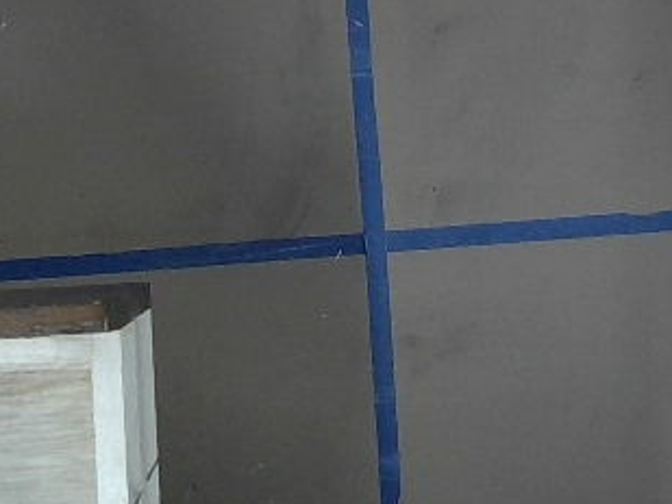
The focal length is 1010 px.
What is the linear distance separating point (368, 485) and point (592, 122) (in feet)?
0.649

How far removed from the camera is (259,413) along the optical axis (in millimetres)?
476

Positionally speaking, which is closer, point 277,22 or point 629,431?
point 277,22

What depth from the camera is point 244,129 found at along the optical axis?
455 mm

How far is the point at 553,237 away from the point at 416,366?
8.7cm

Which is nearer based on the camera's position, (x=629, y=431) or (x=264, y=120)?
(x=264, y=120)

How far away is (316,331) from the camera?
47.1cm

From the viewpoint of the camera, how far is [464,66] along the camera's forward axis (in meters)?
0.455

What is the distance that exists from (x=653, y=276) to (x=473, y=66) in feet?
0.422

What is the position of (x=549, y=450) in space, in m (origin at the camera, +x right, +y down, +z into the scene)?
(0.099, 0.093, 0.484)

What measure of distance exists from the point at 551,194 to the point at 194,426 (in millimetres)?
197

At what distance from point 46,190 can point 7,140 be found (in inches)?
1.13

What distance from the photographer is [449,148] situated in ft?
1.511

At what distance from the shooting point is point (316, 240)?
464 mm

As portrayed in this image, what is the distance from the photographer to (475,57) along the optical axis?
17.89 inches

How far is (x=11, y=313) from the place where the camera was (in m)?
0.284

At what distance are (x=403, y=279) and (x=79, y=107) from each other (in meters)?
0.167

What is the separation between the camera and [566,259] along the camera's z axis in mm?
470

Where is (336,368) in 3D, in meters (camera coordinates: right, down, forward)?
(0.000, 0.054, 0.474)

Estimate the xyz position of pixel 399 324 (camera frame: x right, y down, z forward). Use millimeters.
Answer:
(29, 33, 472)
